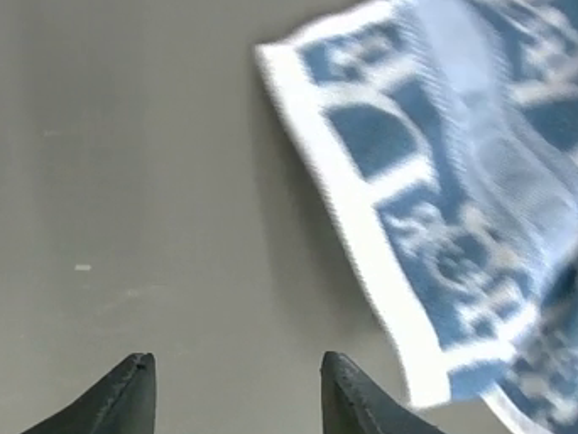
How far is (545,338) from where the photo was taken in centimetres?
32.5

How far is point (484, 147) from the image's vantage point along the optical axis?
28.0cm

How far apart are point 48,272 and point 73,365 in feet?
0.117

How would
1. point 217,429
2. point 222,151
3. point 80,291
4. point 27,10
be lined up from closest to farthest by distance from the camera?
point 27,10
point 80,291
point 222,151
point 217,429

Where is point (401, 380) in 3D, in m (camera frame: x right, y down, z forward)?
(0.055, 0.080, 0.322)

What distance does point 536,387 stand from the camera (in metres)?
0.326

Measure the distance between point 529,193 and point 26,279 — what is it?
0.200m

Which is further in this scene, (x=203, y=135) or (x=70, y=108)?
(x=203, y=135)

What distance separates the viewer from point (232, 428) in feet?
0.877

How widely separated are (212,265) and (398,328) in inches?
2.91

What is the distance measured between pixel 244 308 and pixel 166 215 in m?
0.052

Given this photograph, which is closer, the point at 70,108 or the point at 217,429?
the point at 70,108

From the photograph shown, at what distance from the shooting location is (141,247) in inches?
8.98

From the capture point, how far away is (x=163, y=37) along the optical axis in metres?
0.219

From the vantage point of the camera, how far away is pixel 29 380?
0.213 m

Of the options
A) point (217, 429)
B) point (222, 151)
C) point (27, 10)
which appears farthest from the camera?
point (217, 429)

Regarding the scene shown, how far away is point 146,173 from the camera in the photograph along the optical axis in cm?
22.4

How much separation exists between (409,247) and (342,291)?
42 millimetres

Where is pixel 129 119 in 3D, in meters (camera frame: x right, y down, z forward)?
(-0.053, -0.032, 0.217)

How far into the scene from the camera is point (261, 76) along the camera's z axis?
9.58 inches

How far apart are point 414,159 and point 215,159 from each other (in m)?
0.077

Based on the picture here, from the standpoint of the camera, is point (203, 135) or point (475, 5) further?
point (475, 5)

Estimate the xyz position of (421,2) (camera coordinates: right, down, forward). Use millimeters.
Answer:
(51, -82, 270)
